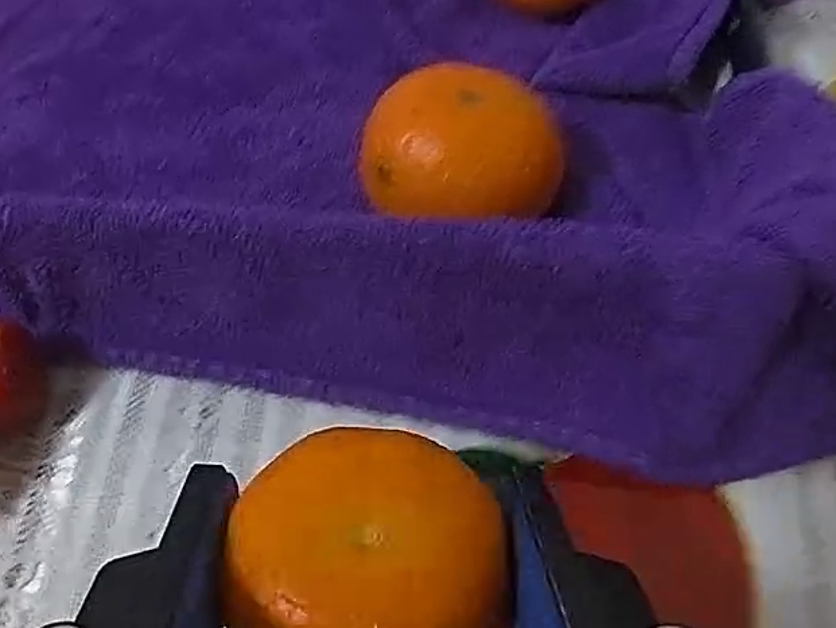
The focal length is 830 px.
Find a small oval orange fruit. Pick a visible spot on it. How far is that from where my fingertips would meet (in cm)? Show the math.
Where the fingertips would meet: at (371, 509), depth ≈ 12.9 cm
Small oval orange fruit: at (458, 143), depth ≈ 15.6 cm
Forward = object depth - fingertip depth = 15.6 - 12.9 = 2.7 cm
Right of the fingertips ≈ 1.7 cm
Down from the fingertips ≈ -6.2 cm
Straight-line distance = √(forward² + right² + down²) = √(2.7² + 1.7² + (-6.2)²) = 7.0 cm
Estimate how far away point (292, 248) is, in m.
0.139
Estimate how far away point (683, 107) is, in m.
0.188
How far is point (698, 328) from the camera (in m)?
0.124
